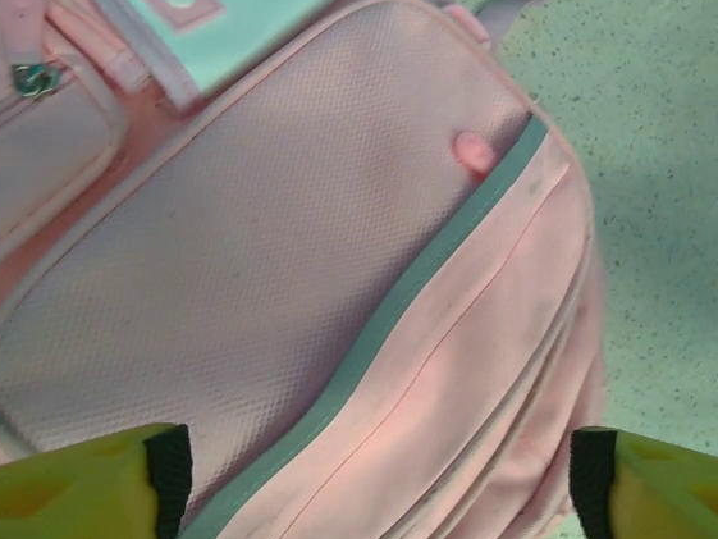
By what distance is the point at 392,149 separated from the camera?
0.686 feet

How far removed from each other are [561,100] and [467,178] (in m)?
0.203

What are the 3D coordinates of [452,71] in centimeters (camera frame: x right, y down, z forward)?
(4.2, -9.0, 22.4)

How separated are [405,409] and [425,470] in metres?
0.026

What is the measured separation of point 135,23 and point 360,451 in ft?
0.609

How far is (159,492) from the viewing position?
3.43 inches

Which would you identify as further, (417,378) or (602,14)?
(602,14)

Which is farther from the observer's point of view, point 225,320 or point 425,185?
point 425,185

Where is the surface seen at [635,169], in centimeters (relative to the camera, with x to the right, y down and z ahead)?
(21.4, -7.7, 37.9)

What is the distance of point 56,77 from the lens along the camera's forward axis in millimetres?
184

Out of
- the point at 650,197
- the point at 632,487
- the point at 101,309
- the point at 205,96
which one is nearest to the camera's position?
the point at 632,487

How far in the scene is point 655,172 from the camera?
15.20 inches

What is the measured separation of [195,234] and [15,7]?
10.6 cm

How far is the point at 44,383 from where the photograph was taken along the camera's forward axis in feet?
0.523

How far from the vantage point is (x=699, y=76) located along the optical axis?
42.9cm

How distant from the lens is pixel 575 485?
9.5cm

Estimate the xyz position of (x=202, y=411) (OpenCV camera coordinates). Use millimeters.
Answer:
(-53, 48, 171)

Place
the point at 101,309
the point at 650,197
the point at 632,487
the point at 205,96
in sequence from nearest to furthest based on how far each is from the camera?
the point at 632,487 → the point at 101,309 → the point at 205,96 → the point at 650,197

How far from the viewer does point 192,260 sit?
0.180m

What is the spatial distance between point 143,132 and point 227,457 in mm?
126

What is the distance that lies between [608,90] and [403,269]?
295 millimetres

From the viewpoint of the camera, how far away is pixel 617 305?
346mm

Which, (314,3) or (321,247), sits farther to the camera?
(314,3)
